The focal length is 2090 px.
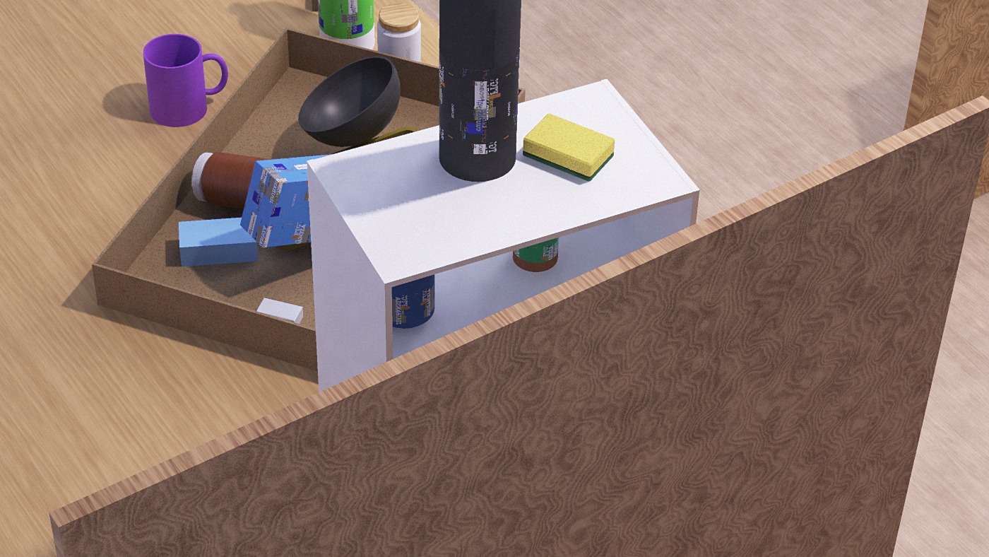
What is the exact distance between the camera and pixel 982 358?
3.88m

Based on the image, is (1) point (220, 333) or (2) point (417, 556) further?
(1) point (220, 333)

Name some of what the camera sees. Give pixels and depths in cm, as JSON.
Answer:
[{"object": "mug", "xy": [178, 79], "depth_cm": 312.9}, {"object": "block", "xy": [215, 242], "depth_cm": 293.4}]

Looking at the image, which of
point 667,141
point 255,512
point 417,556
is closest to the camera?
point 255,512

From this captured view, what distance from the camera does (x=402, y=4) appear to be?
3221 millimetres

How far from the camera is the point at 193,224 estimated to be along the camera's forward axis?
9.718 ft

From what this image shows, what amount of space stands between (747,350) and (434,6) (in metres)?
2.48

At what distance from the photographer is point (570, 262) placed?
2.49 meters

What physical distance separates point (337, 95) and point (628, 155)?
84.6 centimetres

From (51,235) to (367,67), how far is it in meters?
0.53

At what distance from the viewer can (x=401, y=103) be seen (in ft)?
10.62

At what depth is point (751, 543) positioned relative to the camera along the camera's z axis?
8.566 feet

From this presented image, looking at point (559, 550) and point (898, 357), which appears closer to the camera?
point (559, 550)

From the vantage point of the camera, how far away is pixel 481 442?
7.058 feet

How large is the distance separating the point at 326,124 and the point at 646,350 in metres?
1.02

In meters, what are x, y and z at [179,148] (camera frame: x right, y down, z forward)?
(-0.475, -0.195, 3.150)

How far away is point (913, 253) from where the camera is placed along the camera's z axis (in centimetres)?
242.7

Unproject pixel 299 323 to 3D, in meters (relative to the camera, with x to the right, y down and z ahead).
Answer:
(-0.268, 0.061, 2.866)
